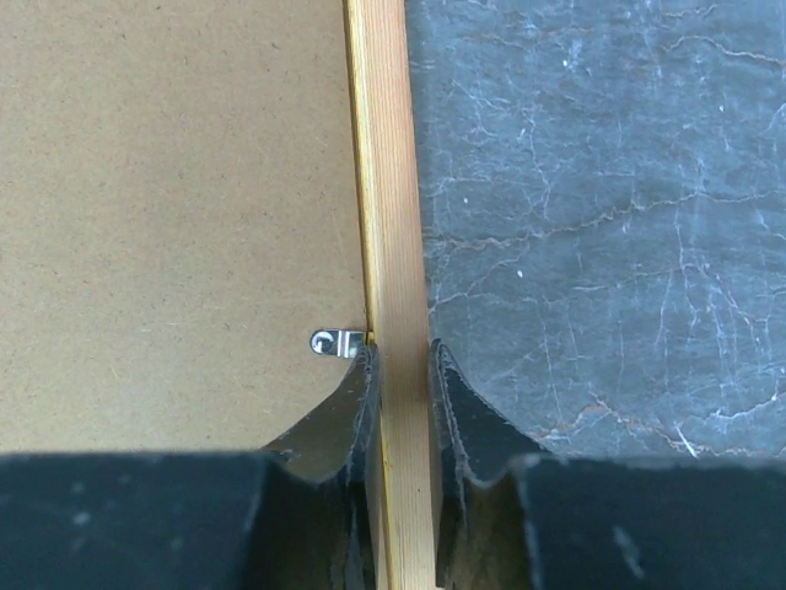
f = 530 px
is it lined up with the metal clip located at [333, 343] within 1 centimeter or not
no
